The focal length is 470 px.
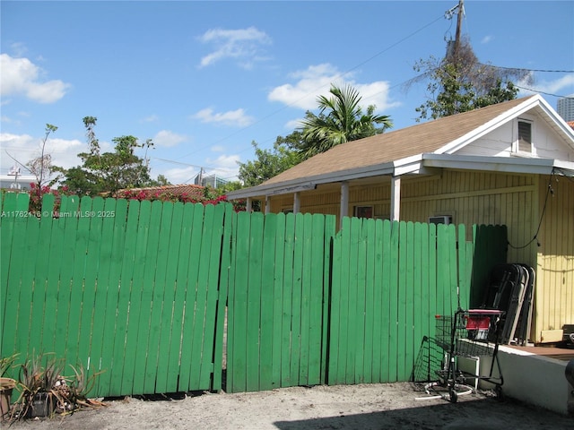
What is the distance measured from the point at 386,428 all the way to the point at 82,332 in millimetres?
3134

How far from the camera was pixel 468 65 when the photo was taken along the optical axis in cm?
2456

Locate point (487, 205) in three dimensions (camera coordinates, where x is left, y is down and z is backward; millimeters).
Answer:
(-3327, -156, -7840)

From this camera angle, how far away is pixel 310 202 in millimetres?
14195

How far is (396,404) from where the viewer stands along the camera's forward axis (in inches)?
210

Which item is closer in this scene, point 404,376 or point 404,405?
point 404,405

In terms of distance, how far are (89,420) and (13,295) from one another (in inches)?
54.1

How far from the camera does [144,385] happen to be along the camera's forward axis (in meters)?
4.91

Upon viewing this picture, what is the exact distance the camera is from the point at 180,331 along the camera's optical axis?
5.06m

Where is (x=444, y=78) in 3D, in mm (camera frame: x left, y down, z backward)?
(-8064, -7007, -24203)

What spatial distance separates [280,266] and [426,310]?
2.26 m

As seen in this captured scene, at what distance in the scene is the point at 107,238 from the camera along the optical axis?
4.82 metres

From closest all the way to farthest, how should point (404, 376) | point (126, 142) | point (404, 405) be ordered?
point (404, 405) → point (404, 376) → point (126, 142)

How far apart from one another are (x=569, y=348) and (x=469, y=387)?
1.91 meters

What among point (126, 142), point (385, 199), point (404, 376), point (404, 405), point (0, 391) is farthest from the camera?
point (126, 142)

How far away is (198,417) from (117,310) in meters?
1.34

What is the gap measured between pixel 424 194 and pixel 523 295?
3.32 m

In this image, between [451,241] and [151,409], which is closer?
[151,409]

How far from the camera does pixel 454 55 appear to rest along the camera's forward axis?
81.5 ft

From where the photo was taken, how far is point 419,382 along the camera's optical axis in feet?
20.6

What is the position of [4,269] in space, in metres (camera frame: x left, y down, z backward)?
(2.68, 0.51, -4.47)

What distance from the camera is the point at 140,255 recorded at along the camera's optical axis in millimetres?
4934

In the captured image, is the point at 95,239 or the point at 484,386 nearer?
the point at 95,239
